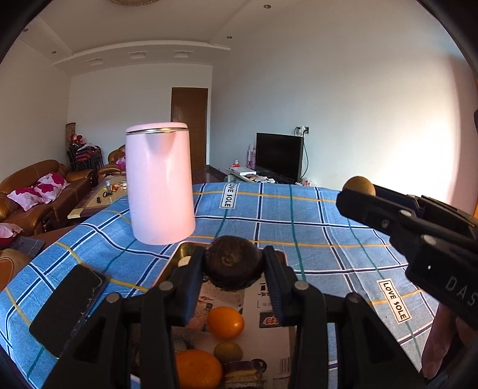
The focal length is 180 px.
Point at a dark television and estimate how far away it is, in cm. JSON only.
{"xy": [277, 153], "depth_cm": 184.6}
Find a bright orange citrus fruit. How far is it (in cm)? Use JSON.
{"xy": [224, 322], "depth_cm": 15.4}
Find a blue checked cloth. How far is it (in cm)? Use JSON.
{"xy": [341, 255], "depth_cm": 29.0}
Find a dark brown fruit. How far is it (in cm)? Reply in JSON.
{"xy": [234, 262], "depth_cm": 10.1}
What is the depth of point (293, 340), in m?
0.151
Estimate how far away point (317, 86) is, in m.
1.368
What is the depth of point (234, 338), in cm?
15.7
